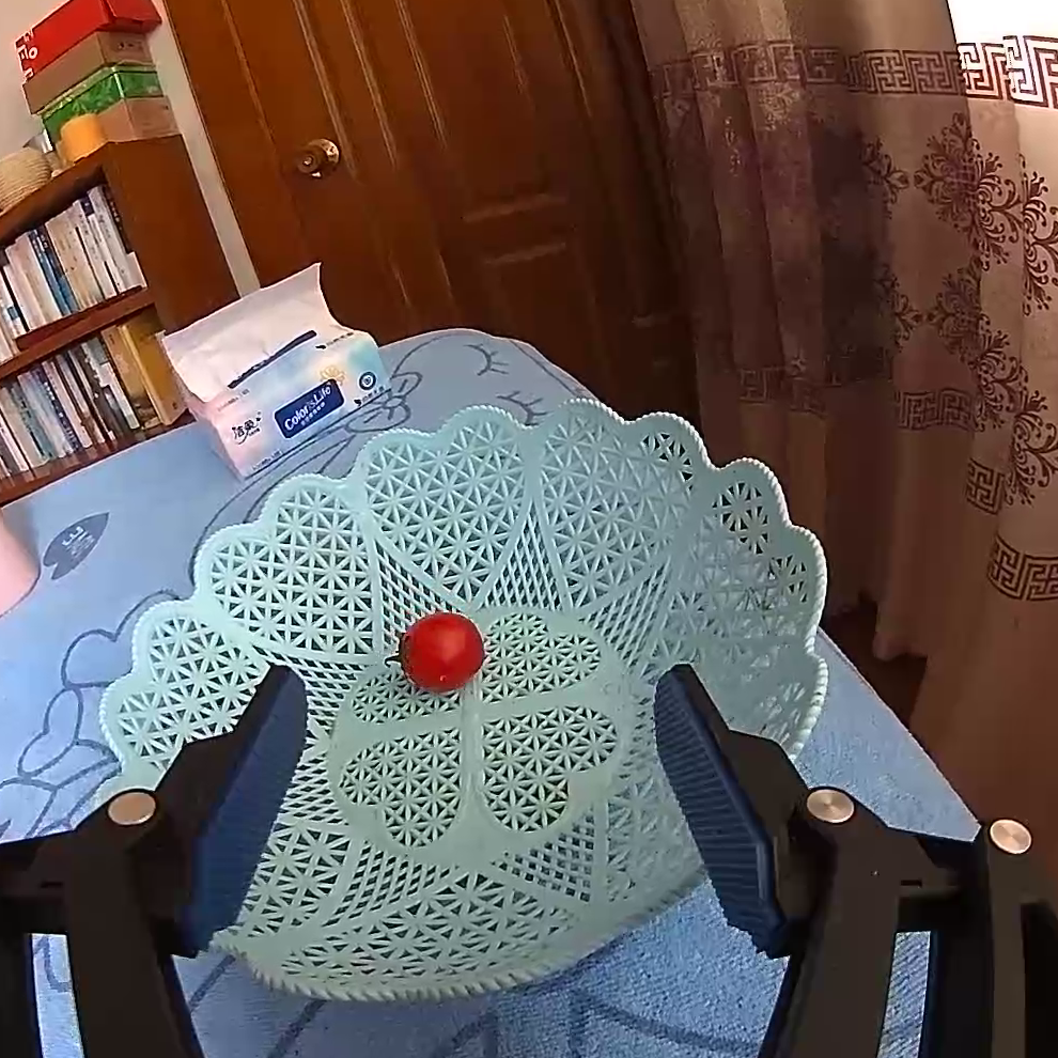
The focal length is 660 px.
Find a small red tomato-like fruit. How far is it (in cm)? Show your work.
Position in the image: (442, 652)
Endpoints: (412, 681), (471, 622)
Span in the image = √((471 − 412)² + (681 − 622)²) = 83 px
True span ≈ 2.8 cm
Depth = focal length × true span ÷ span in the image = 660 × 2.8 ÷ 83 = 22.3 cm
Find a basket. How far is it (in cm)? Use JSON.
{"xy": [467, 840], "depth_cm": 17.4}
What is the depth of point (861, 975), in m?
0.04
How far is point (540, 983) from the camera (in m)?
0.13
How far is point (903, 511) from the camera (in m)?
0.74
